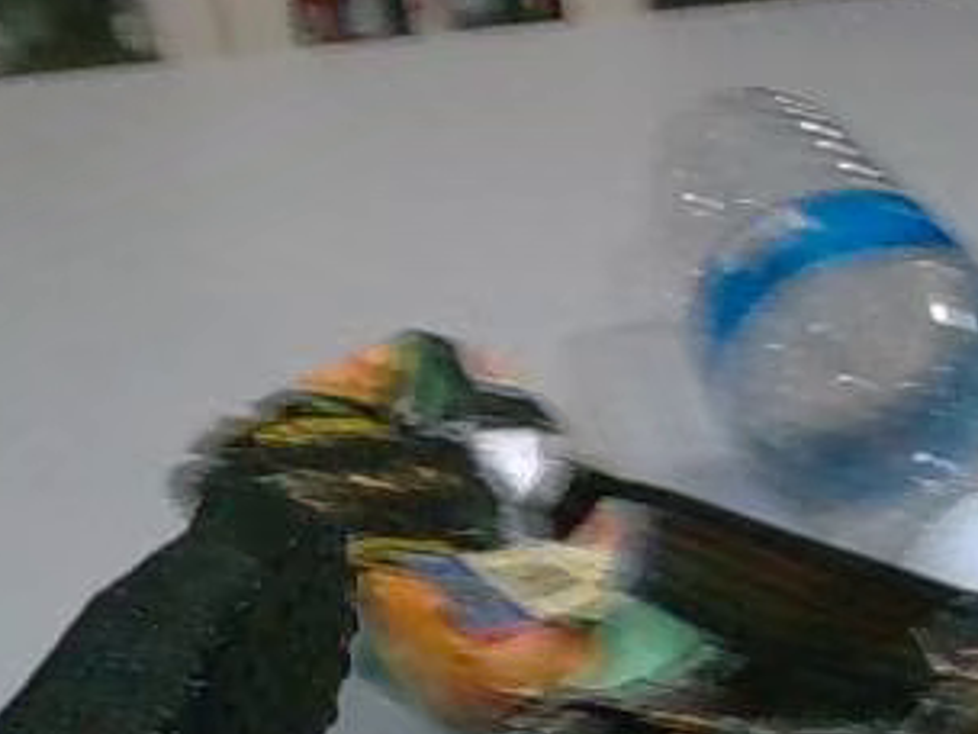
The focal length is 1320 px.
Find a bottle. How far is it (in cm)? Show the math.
Position in the image: (863, 358)
Edge pixels: (737, 435), (956, 240)
Apparent span = √((956 - 737)² + (435 - 240)²) = 293 px
Real span ≈ 5.1 cm
Depth = focal length · real span / apparent span = 1320 · 5.1 / 293 = 23.0 cm
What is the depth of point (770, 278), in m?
0.231
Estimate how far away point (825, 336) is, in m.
0.226
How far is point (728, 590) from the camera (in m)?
0.187
